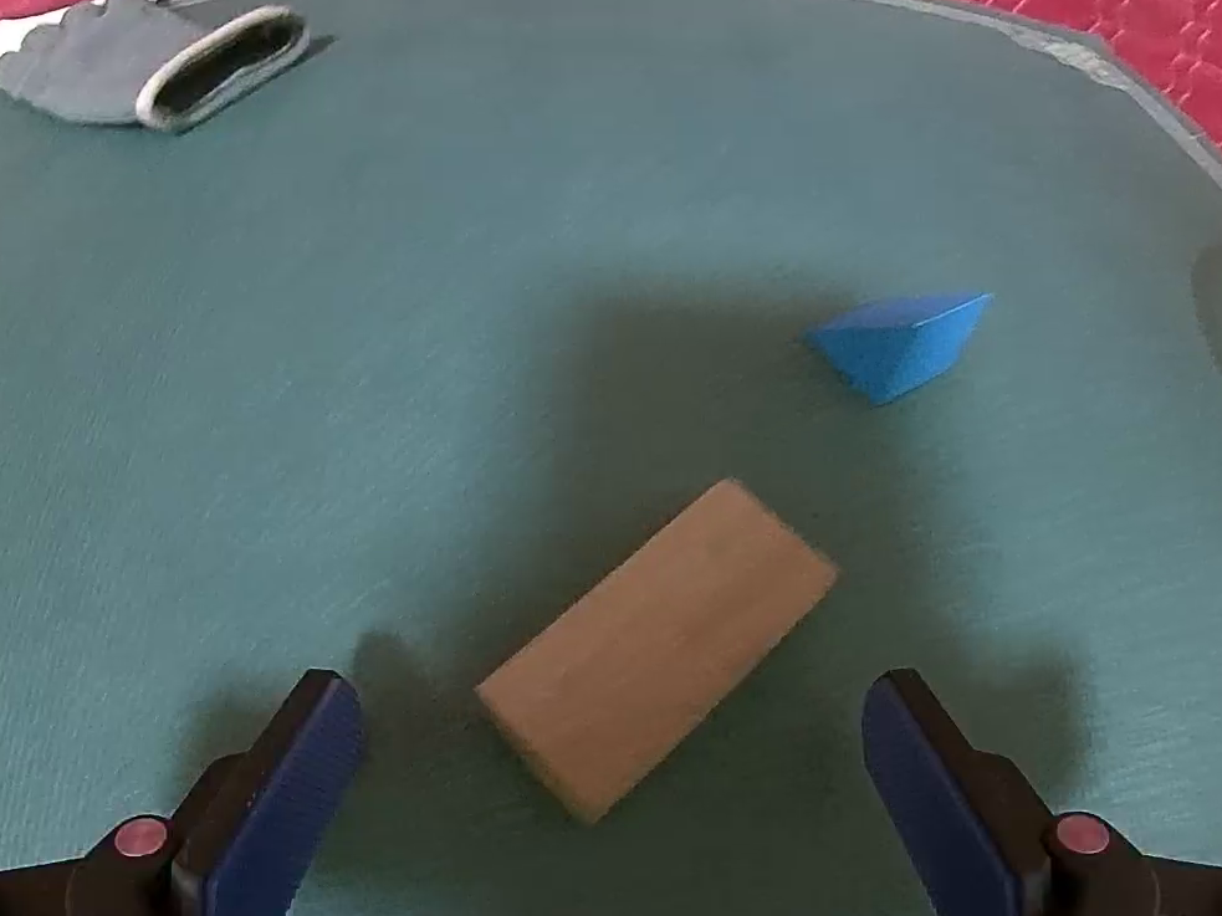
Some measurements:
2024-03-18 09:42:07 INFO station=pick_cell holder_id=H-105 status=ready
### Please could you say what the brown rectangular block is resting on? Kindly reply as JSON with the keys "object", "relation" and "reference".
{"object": "brown rectangular block", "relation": "on", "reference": "green surface"}

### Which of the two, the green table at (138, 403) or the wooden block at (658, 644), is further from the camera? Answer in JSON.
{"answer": "green table"}

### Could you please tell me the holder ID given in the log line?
H-105

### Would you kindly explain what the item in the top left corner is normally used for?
It looks like a glove, which is normally worn to protect the hand.

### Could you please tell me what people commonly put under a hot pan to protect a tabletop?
A trivet or heatproof mat

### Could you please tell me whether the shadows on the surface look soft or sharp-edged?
Soft and blurry

